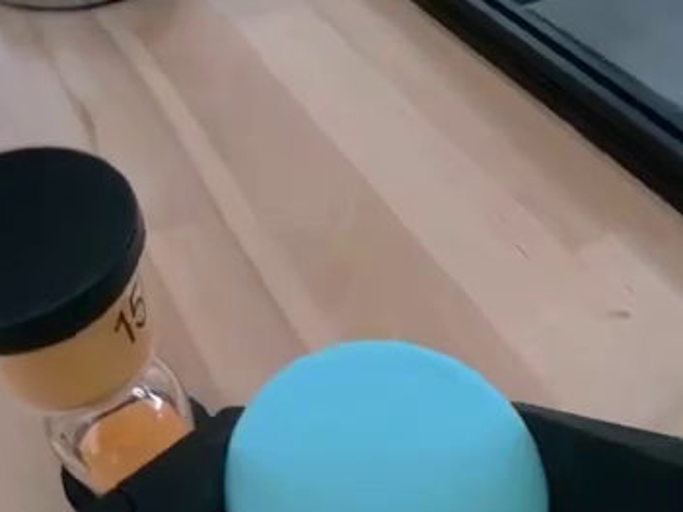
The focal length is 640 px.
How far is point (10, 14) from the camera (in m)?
0.35
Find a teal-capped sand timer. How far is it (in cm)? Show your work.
Pixel: (382, 491)
Edge pixels: (226, 511), (547, 511)
Size in pixels = 547 - 226 = 321 px
True size ≈ 4.2 cm
Depth = focal length * true size / size in pixels = 640 * 4.2 / 321 = 8.4 cm
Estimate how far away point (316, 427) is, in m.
0.09
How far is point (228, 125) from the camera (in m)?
0.29
